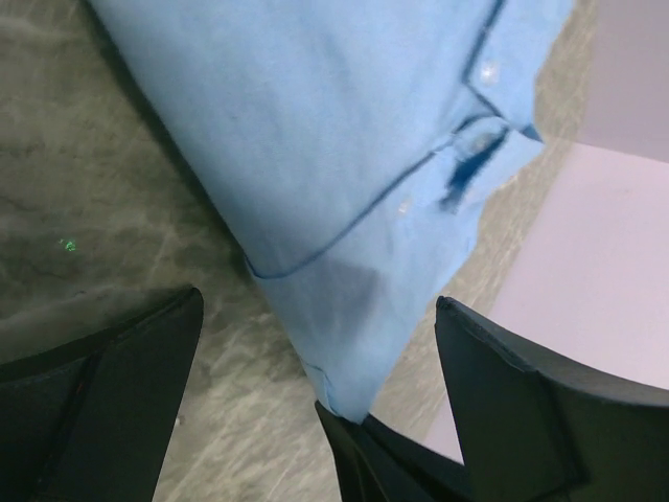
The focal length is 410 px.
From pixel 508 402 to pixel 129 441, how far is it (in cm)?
8.9

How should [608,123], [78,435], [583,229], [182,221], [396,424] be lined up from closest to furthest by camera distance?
[78,435]
[182,221]
[396,424]
[608,123]
[583,229]

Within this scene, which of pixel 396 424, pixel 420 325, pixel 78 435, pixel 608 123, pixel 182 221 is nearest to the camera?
pixel 78 435

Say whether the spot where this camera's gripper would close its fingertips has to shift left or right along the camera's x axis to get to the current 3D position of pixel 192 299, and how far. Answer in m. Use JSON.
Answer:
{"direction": "left", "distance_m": 0.042}

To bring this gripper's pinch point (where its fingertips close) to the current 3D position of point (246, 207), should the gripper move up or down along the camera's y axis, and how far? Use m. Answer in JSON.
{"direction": "up", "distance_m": 0.032}

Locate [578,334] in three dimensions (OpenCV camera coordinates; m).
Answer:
(0.404, 0.132, 0.667)

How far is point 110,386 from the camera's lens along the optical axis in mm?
89

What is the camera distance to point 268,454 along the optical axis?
253mm

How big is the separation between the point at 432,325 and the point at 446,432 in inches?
15.56

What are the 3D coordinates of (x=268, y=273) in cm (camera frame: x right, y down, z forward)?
(-2.3, 0.7, 14.4)

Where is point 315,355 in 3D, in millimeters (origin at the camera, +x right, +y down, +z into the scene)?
(-8, 43, 175)

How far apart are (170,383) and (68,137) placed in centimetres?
7.3

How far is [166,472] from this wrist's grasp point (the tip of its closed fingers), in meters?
0.110

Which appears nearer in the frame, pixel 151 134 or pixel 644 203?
pixel 151 134

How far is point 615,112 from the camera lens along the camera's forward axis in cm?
59.6

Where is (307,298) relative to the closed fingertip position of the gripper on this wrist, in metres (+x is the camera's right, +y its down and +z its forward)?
(-0.004, -0.001, 0.004)

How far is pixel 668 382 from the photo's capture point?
603 millimetres

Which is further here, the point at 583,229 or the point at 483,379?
the point at 583,229

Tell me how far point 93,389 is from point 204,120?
0.068 m

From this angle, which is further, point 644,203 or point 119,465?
point 644,203

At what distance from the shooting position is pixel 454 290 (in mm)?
440

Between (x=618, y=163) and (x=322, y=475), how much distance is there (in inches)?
27.14

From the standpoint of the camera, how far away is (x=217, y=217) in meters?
0.147

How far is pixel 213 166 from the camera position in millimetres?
115

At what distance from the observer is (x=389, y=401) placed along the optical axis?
417 mm

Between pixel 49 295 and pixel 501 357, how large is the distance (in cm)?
11.7

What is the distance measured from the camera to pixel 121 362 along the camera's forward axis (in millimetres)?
94
